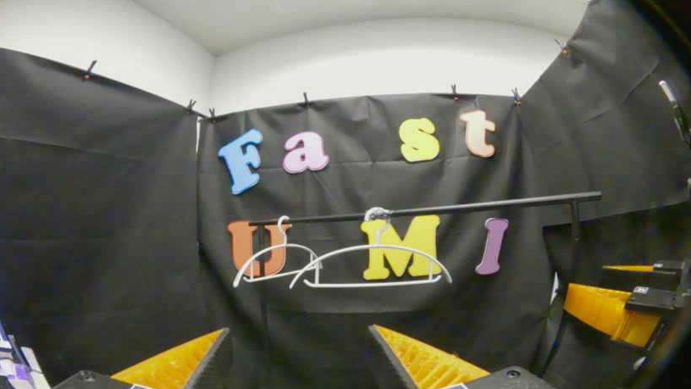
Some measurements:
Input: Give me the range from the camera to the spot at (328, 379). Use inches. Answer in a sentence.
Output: The range from the camera to the spot at (328, 379) is 34.8in.
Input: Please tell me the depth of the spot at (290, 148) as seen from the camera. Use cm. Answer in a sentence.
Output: The z-distance from the camera to the spot at (290, 148) is 107.4cm.
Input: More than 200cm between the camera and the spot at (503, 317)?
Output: Nope.
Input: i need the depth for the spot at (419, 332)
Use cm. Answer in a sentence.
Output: Measured from the camera, the spot at (419, 332) is 93.2cm away.
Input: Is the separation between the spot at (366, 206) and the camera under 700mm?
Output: Nope.
